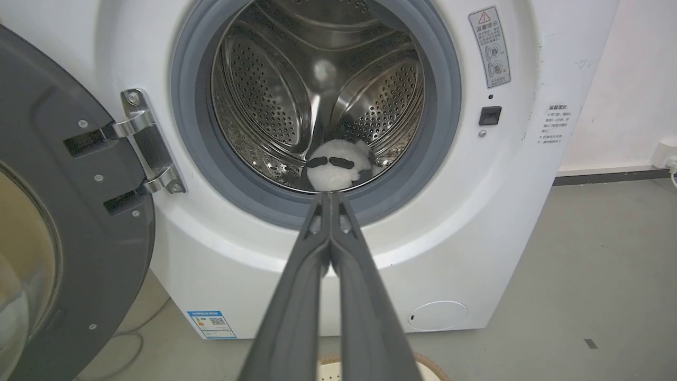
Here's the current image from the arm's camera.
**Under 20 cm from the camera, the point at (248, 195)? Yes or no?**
No.

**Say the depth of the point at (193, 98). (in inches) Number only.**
11.7

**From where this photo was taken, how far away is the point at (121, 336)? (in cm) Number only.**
62.0

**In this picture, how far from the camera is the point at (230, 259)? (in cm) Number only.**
41.5

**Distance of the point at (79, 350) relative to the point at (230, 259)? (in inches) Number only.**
8.3

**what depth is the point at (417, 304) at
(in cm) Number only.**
47.7

